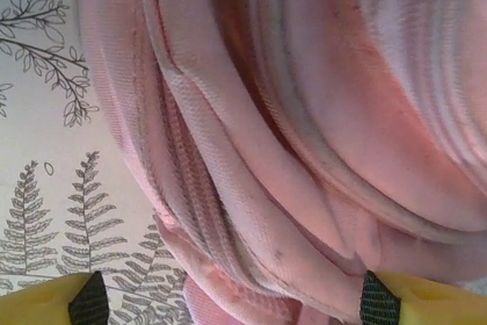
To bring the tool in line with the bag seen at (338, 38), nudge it right.
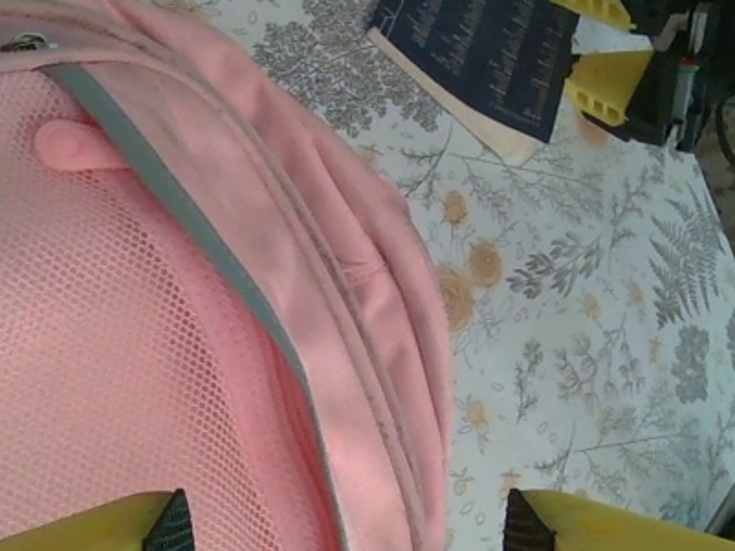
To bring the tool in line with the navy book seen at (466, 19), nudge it right.
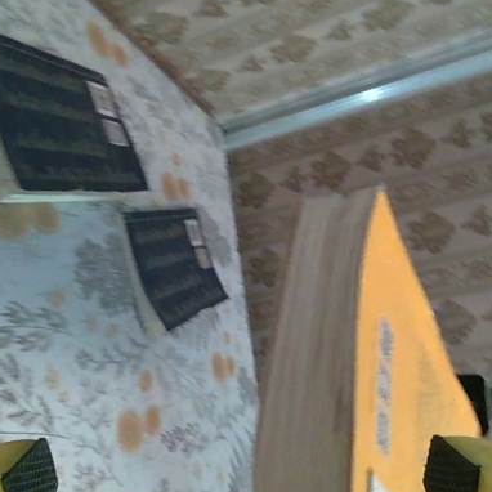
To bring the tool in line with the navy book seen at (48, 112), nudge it left.
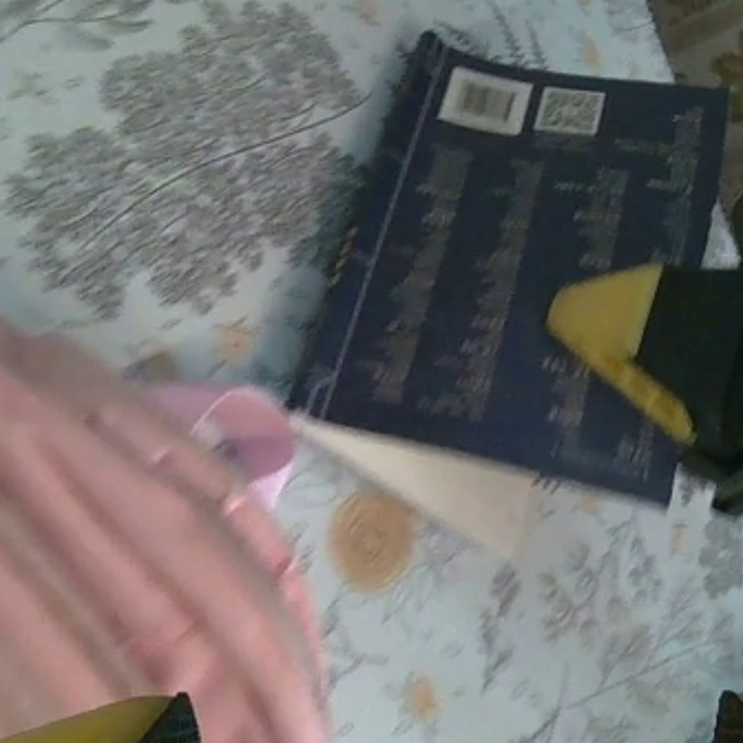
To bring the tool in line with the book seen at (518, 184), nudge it right.
